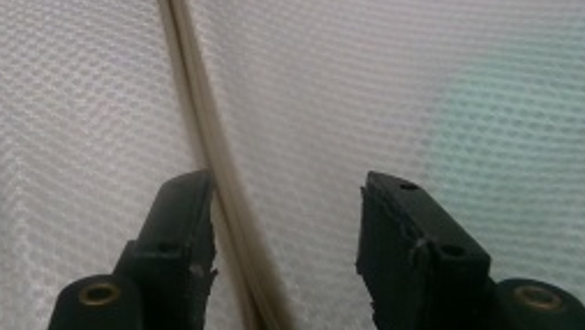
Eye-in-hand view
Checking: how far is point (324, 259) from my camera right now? About 5.6 in.
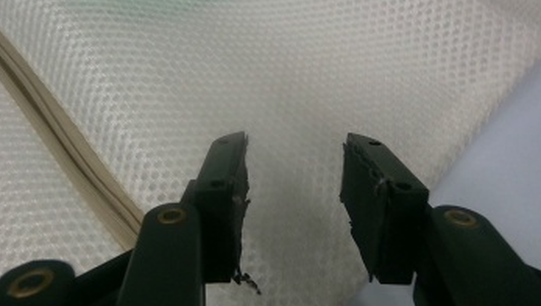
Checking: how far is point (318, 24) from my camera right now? About 6.6 in.
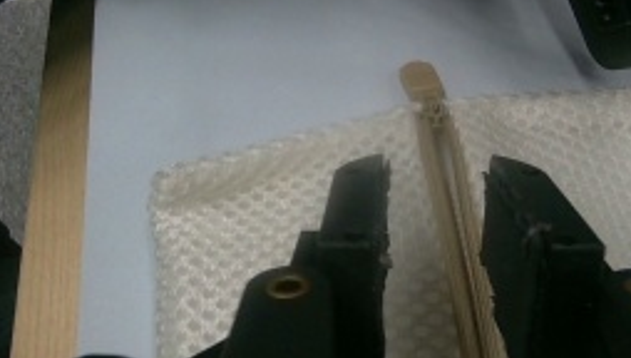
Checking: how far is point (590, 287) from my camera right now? About 2.6 in.
